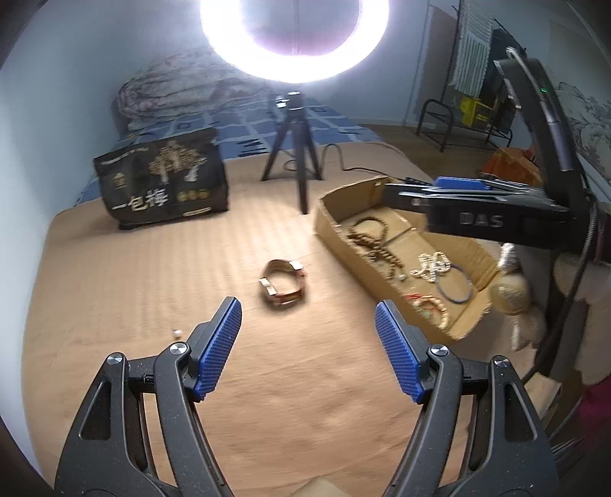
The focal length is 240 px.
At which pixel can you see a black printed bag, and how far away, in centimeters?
(164,180), 32.7 centimeters

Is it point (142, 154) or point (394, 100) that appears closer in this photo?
point (142, 154)

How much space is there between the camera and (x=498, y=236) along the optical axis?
0.278ft

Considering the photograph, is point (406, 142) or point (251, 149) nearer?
point (251, 149)

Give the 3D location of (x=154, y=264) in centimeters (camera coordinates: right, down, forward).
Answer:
(-23.1, 3.6, 30.3)

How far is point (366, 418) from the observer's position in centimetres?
18.7

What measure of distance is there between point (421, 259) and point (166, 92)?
1.106m

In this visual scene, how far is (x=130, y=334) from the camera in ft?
0.728

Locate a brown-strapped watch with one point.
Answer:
[283,283]

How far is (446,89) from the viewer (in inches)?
53.80

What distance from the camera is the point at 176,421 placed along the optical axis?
4.3 cm

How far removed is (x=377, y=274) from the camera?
253 millimetres

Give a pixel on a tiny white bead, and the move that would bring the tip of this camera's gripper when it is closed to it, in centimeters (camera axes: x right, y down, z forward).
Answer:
(176, 333), offset (-15.5, 7.6, 10.5)

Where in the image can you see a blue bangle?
(455, 283)

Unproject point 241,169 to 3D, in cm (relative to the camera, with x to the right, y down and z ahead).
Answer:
(-14.5, -16.0, 49.5)

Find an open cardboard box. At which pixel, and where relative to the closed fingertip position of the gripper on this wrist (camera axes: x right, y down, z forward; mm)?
(336,233), offset (38, -44, 161)

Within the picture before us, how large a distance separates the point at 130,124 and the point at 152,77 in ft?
0.777

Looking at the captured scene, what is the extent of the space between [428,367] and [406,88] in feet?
7.485

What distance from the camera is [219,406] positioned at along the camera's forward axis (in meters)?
0.187

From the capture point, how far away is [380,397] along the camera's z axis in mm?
204

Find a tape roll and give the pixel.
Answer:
(510, 294)

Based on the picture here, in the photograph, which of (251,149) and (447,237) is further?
(251,149)

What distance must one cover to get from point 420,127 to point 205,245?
2062 millimetres
